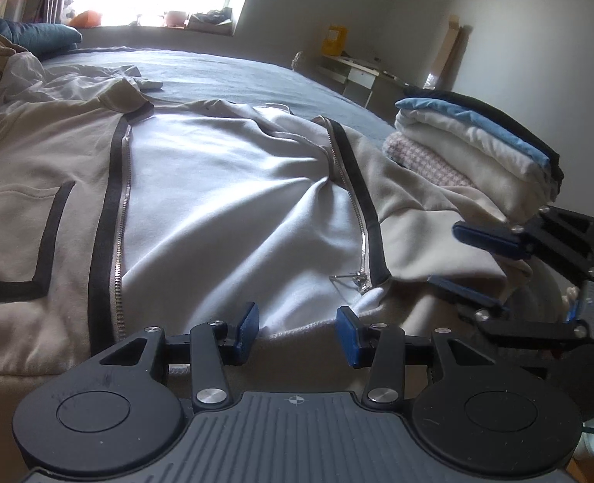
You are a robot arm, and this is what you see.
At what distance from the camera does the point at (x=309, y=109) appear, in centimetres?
The camera is 64.0 centimetres from the point at (x=309, y=109).
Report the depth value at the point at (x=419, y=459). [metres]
Around 0.041 metres.
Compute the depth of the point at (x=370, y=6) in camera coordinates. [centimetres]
Around 175.8 centimetres.
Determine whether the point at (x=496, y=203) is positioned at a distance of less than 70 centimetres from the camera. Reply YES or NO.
YES
